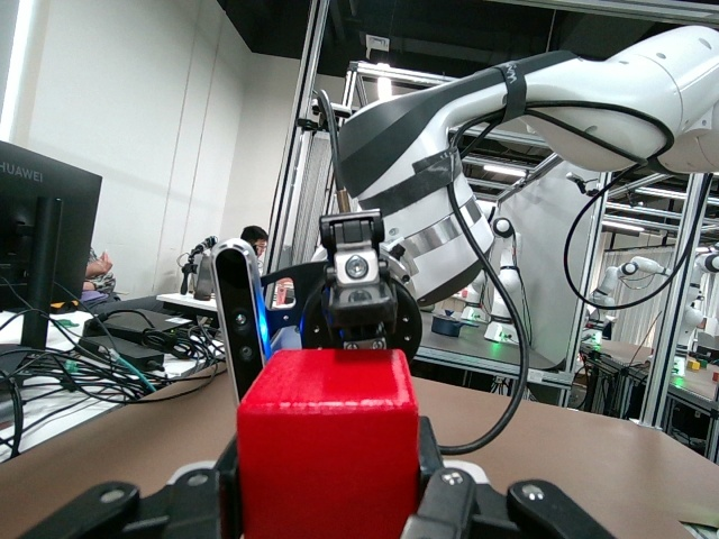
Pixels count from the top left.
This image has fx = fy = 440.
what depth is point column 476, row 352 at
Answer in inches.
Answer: 82.4
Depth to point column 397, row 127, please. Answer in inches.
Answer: 15.4
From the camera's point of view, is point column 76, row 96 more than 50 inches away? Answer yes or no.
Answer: Yes
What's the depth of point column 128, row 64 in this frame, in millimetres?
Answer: 2975
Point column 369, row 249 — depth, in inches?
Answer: 6.6
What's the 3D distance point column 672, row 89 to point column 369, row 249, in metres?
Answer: 0.454
